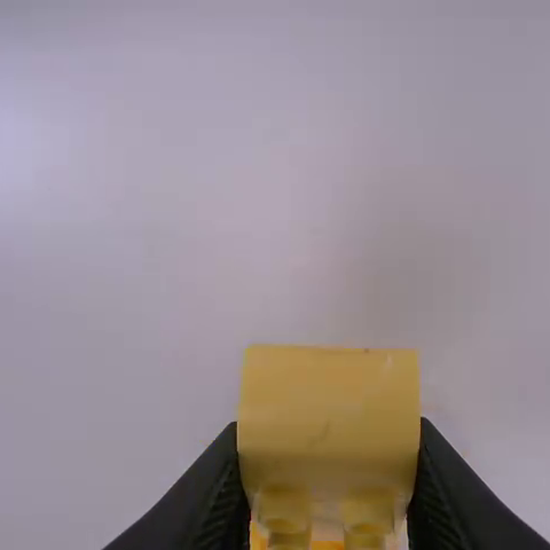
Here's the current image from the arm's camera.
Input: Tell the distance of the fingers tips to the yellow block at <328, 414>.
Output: ~2.0 centimetres.
